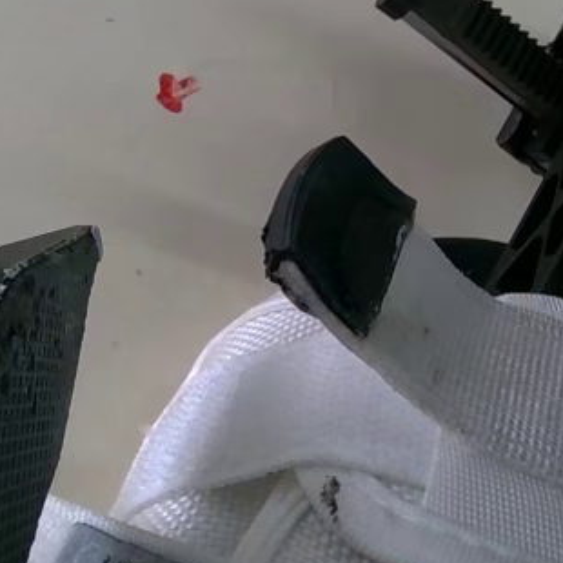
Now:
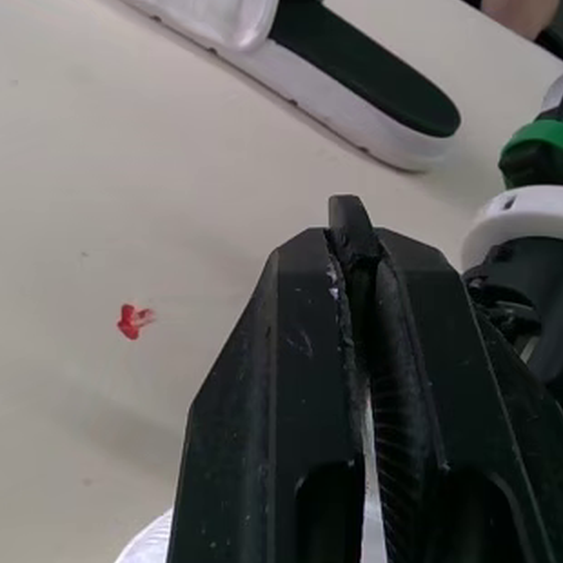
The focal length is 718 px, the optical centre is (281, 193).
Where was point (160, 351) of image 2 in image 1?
[208, 125]
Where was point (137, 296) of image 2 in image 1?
[176, 65]
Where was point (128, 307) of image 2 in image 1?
[167, 77]
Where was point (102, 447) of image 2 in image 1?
[152, 239]
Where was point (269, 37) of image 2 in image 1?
out of view
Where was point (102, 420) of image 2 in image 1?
[149, 209]
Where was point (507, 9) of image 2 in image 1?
out of view
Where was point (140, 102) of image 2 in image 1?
out of view
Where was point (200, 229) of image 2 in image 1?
out of view
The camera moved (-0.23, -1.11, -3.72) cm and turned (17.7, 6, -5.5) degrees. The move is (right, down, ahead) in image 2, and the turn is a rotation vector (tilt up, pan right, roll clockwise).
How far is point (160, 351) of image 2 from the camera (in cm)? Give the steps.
Same point in image 1: (208, 125)
Lens distortion: small
With the camera's turn undone = (208, 125) rotated by (-17.7, -6, 5.5) degrees = (125, 339)
Shift in x = 125 - 160 = -35 px
Pixels from centre = 125 - 281 = -156 px
Depth = (focal length * move right - pixels from centre * move ahead) / shift = (718 * (-0.23) - (-156) * (-3.72)) / (-35) = (-165.14 - 580.32) / (-35) = -745.46 / (-35) = 21.3 cm
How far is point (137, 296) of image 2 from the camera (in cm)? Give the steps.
Same point in image 1: (176, 65)
Lens distortion: small
With the camera's turn undone = (176, 65) rotated by (-17.7, -6, 5.5) degrees = (101, 275)
Shift in x = 101 - 137 = -36 px
Pixels from centre = 101 - 281 = -180 px
Depth = (focal length * move right - pixels from centre * move ahead) / shift = (718 * (-0.23) - (-180) * (-3.72)) / (-36) = (-165.14 - 669.6) / (-36) = -834.74 / (-36) = 23.2 cm
